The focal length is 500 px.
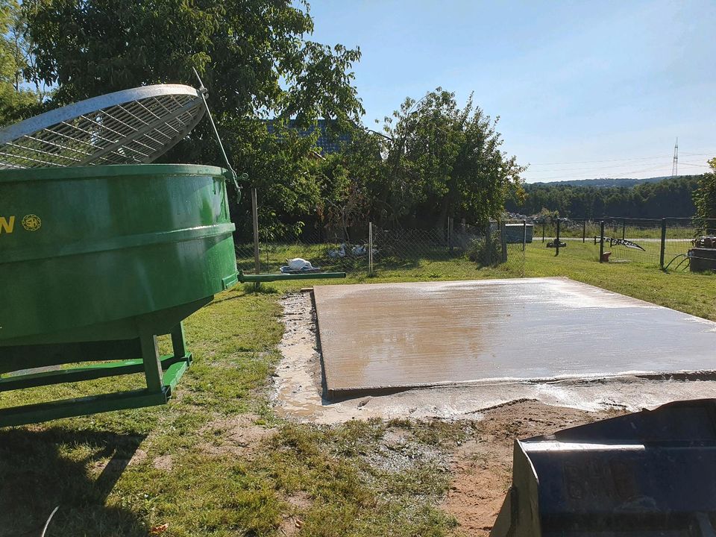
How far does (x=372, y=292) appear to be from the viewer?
950 cm

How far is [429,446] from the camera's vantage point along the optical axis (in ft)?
11.9

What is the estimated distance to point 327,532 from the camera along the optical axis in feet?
8.82

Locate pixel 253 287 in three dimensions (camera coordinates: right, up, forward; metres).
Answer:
(-2.11, -0.38, 10.09)

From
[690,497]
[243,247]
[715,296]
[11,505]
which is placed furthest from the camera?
[243,247]

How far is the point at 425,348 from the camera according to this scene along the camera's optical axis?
577 cm

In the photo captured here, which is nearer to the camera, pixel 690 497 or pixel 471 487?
pixel 690 497

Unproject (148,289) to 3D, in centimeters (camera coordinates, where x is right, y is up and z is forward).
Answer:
(-111, -11, 265)

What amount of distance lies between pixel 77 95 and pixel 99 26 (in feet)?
6.07

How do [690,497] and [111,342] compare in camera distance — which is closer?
[690,497]

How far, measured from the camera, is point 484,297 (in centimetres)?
877

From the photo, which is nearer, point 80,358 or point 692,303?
point 80,358

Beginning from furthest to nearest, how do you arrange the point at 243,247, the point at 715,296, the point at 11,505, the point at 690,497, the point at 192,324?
1. the point at 243,247
2. the point at 715,296
3. the point at 192,324
4. the point at 11,505
5. the point at 690,497

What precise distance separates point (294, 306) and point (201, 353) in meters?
2.92

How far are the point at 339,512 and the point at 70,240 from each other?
204 centimetres

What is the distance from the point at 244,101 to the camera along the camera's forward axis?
13.8m

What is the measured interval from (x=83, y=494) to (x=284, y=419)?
1544 mm

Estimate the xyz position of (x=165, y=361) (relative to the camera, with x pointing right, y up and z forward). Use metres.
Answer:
(-1.56, -0.75, 4.03)

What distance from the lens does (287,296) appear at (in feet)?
31.9

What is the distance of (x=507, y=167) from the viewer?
801 inches

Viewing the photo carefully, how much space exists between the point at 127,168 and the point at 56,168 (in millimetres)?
314

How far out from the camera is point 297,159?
15555mm

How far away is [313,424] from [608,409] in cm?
247
